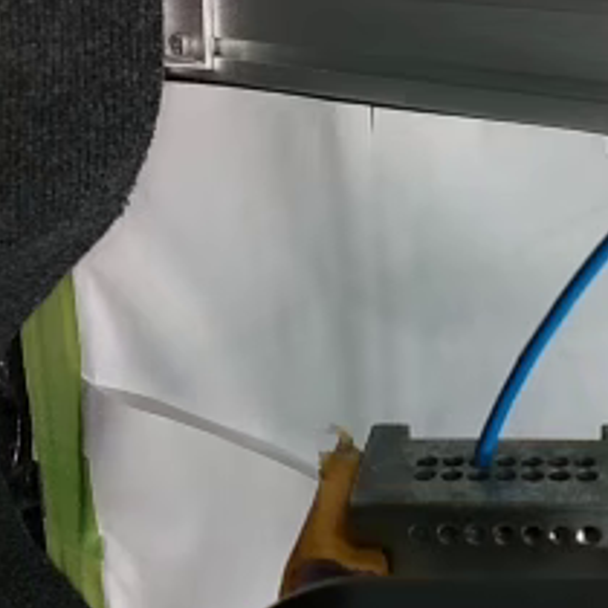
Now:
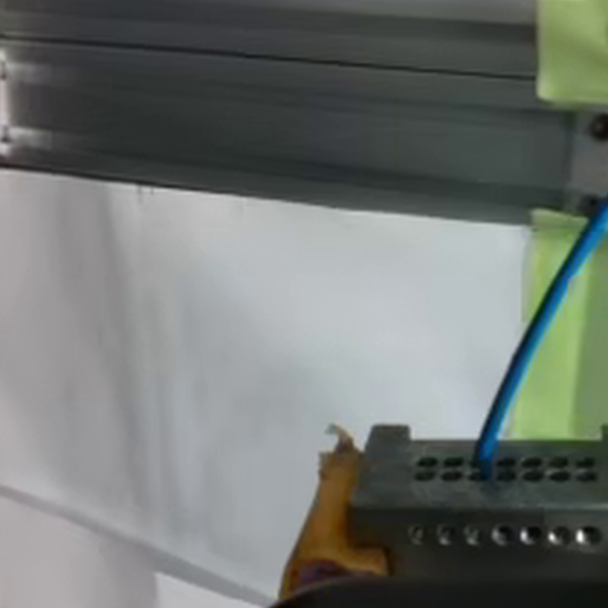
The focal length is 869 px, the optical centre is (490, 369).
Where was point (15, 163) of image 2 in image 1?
[231, 81]
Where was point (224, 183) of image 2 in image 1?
[468, 103]
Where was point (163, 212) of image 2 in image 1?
[396, 136]
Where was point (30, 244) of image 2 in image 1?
[245, 170]
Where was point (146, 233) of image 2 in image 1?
[375, 159]
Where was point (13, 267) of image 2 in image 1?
[226, 194]
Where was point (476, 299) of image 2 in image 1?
out of view
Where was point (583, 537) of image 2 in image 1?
moved
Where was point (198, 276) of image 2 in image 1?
[432, 210]
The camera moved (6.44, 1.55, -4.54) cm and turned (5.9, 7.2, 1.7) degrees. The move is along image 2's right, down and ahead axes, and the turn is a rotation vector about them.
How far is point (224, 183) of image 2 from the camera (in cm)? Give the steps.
In image 1: (468, 103)
Lens distortion: small
Without the rotation = (468, 103) rotated by (-5.9, -7.2, -1.7) degrees = (353, 198)
Parallax in x = 353 - 224 = 129 px
Pixels from centre = 353 - 490 = -137 px
Depth = (focal length * move right - pixels from centre * move ahead) / parallax = (869 * 6.44 - (-137) * (-4.54)) / 129 = (5596.36 - 621.98) / 129 = 4974.38 / 129 = 38.6 cm
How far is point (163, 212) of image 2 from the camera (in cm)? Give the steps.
In image 1: (396, 136)
Lens distortion: small
Without the rotation = (396, 136) rotated by (-5.9, -7.2, -1.7) degrees = (281, 230)
Parallax in x = 281 - 163 = 118 px
Pixels from centre = 281 - 490 = -209 px
Depth = (focal length * move right - pixels from centre * move ahead) / parallax = (869 * 6.44 - (-209) * (-4.54)) / 118 = (5596.36 - 948.86) / 118 = 4647.5 / 118 = 39.4 cm
